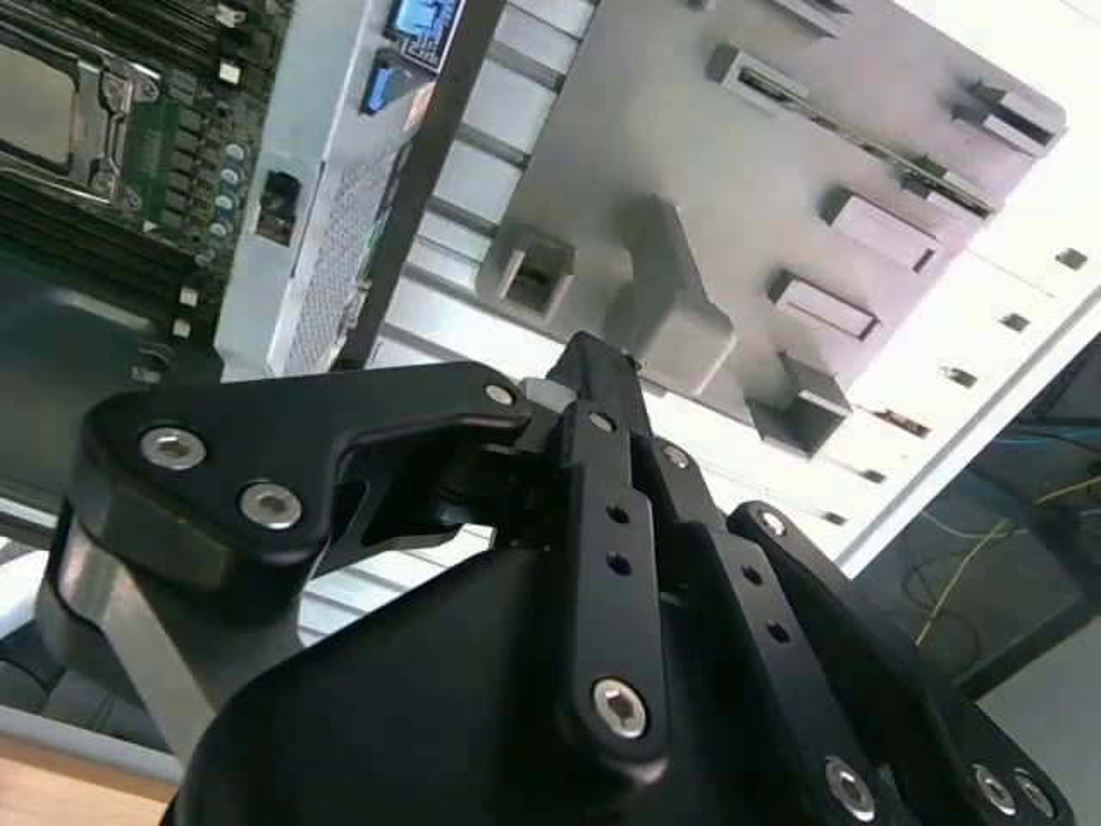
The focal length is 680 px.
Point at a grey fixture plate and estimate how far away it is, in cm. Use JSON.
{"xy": [640, 124], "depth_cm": 32.0}
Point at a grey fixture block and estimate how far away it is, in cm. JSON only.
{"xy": [857, 219], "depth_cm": 32.8}
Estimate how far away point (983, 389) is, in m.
0.39
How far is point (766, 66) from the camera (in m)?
0.28
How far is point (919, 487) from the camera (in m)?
0.43
